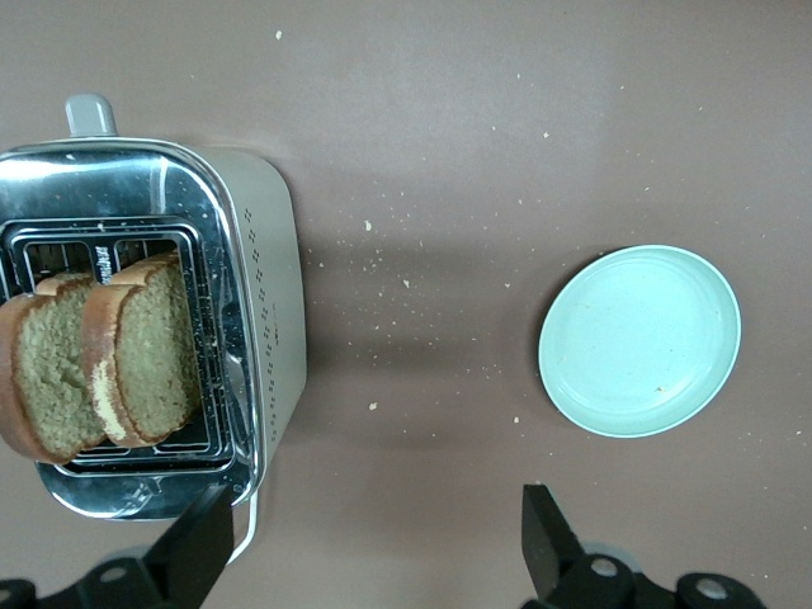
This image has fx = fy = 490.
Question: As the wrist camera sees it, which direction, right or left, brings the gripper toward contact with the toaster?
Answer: left

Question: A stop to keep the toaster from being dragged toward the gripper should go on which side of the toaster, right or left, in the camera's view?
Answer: right

